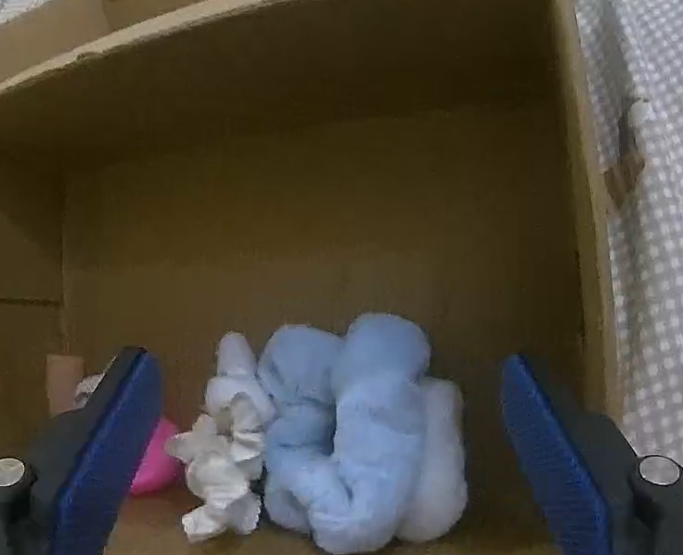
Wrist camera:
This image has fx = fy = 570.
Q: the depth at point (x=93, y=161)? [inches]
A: 11.6 inches
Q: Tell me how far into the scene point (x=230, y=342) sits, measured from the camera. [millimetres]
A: 254 millimetres
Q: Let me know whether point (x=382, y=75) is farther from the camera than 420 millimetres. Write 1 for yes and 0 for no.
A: 0
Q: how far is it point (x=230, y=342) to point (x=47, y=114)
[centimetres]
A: 13.2 centimetres
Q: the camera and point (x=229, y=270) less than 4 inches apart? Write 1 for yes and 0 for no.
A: 0
